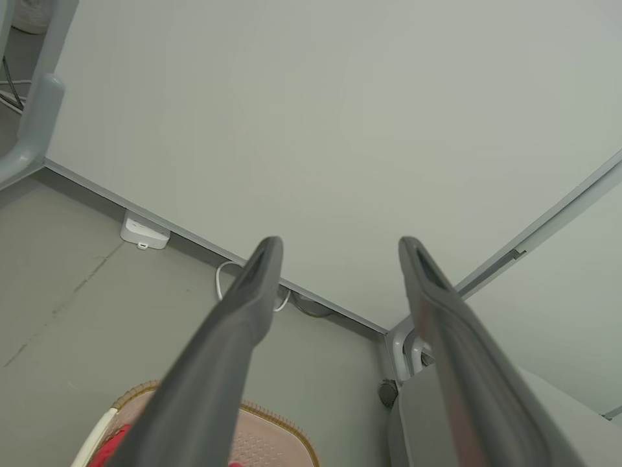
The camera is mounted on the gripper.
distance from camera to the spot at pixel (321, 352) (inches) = 33
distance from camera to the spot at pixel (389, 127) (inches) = 23
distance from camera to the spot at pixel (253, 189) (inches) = 27
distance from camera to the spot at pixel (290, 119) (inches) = 23
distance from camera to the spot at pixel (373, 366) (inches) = 36
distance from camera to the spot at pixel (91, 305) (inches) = 24
